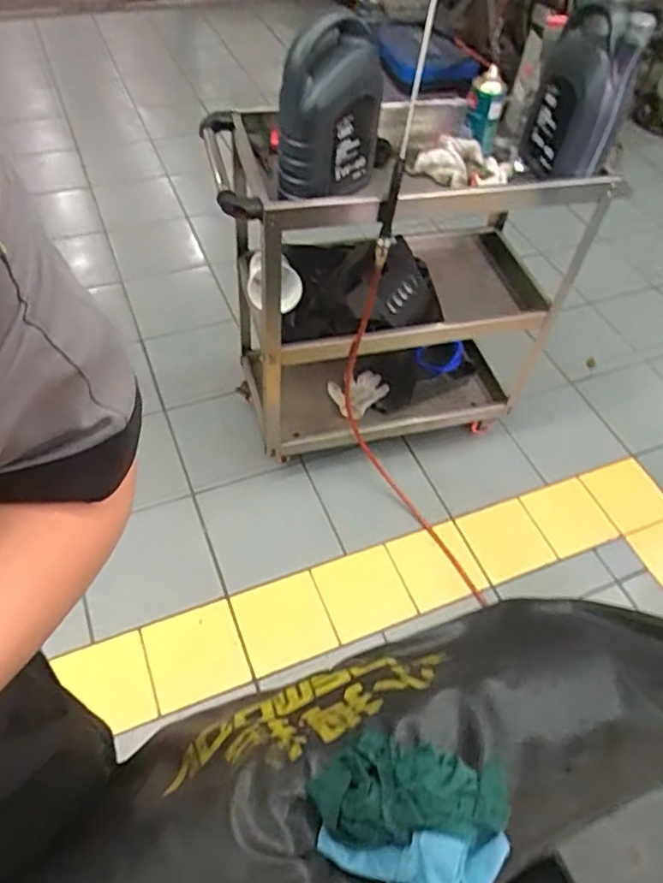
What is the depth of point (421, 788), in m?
0.52
